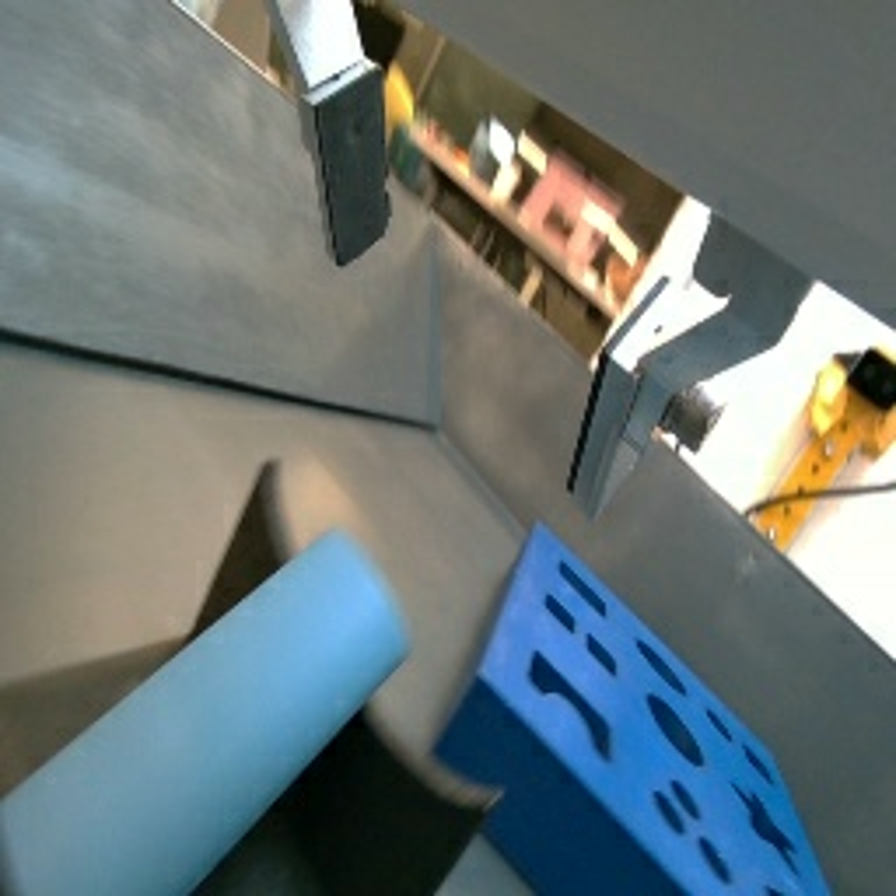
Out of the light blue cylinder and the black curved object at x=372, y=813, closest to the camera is the light blue cylinder.
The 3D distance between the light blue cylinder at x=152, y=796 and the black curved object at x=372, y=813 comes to 69mm.
